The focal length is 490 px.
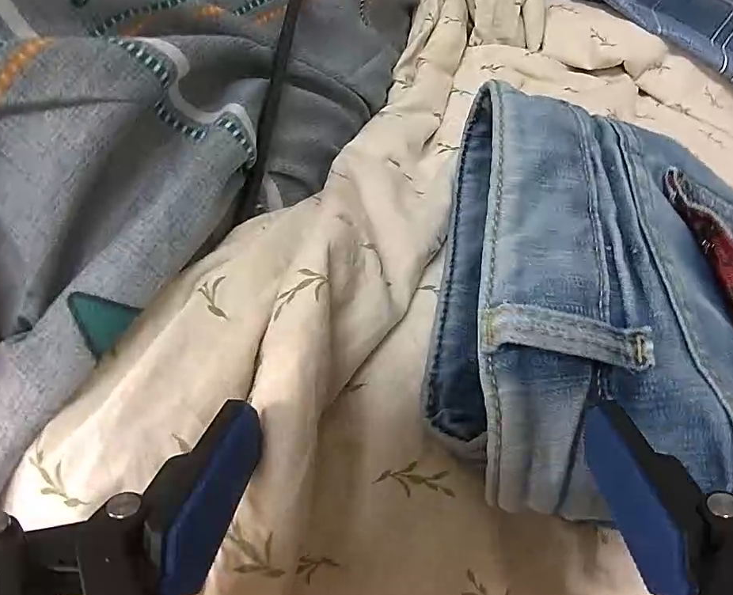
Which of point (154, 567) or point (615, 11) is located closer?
point (154, 567)

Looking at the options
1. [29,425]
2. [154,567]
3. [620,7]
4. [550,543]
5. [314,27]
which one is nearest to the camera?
[154,567]

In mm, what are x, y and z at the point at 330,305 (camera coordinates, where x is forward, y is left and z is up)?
(156, 12, -3)

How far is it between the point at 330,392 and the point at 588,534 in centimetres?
10.9

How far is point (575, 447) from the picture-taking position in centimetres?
11.7

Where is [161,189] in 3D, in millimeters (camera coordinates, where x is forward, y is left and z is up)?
(142, 65, 33)

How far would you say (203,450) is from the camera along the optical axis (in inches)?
3.58

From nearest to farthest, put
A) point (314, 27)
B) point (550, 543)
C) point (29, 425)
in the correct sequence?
point (29, 425) → point (550, 543) → point (314, 27)

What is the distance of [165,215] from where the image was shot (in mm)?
139

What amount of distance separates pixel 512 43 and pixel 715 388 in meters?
0.320

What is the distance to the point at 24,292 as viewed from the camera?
0.382 ft

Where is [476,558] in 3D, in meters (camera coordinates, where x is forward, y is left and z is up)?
(0.143, -0.034, -0.088)

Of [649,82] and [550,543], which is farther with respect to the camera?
[649,82]

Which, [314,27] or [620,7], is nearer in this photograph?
[314,27]

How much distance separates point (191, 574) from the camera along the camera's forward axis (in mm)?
69

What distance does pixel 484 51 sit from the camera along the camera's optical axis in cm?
33.3

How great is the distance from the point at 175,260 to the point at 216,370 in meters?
0.036

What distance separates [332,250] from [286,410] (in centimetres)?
5.9

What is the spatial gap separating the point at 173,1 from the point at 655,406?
22.6cm

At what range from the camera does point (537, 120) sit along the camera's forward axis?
6.88 inches

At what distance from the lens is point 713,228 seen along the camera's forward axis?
0.551ft

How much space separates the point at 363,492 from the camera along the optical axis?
15.5 cm

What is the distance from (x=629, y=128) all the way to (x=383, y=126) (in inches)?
4.99
